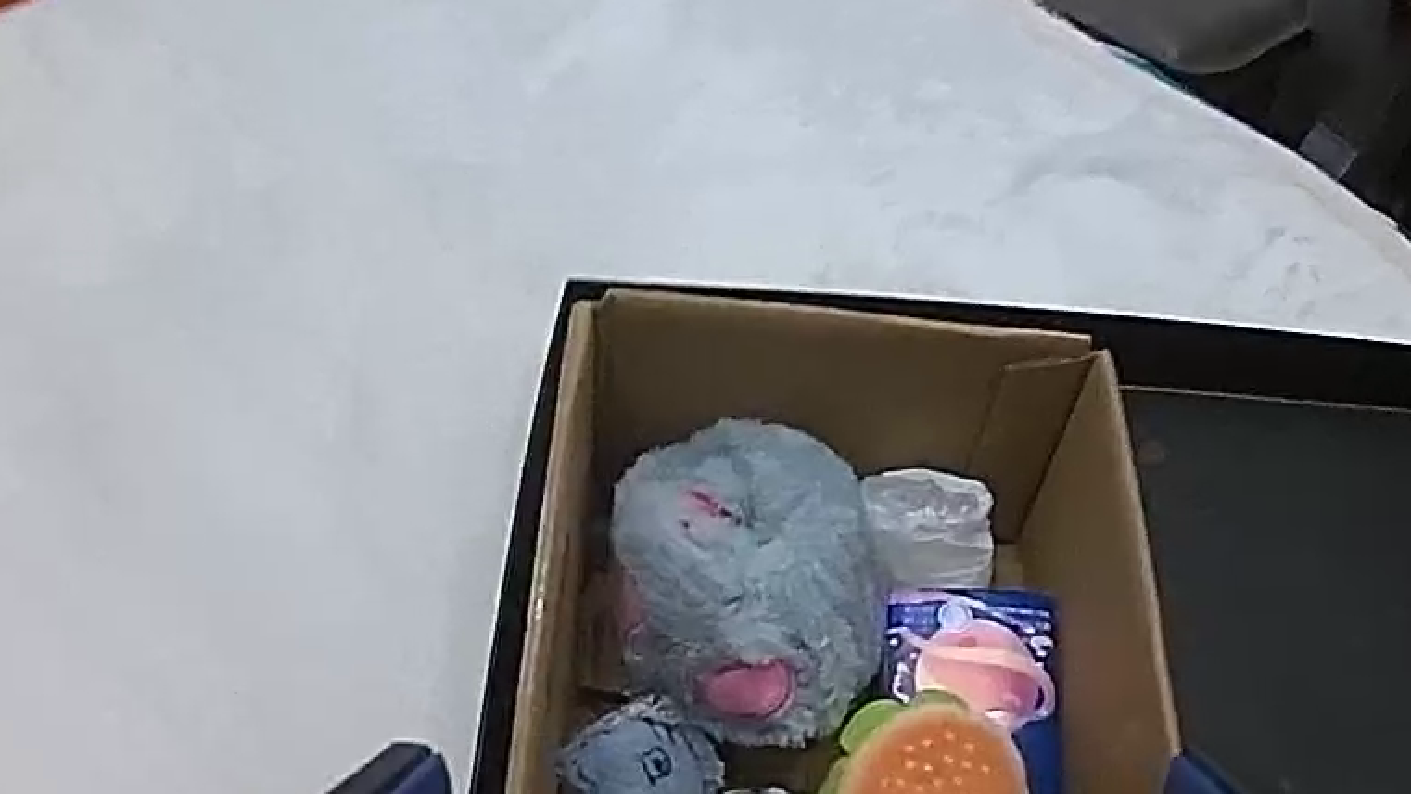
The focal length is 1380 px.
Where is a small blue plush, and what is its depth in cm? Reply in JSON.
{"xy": [740, 533], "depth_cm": 37.3}
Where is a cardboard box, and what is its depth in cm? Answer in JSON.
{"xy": [1018, 409], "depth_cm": 41.5}
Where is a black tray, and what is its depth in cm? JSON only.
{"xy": [1410, 585], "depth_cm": 47.3}
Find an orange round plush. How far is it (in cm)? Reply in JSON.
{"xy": [937, 785], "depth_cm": 34.5}
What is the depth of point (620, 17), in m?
0.682
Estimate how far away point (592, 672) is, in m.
0.395
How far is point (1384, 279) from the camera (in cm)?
57.9
